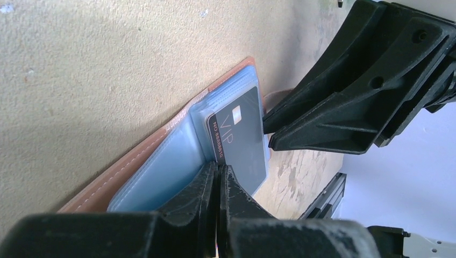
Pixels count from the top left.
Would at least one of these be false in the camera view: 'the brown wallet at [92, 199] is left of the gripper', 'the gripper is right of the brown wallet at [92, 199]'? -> No
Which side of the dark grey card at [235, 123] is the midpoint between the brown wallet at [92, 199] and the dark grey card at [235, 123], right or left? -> Left
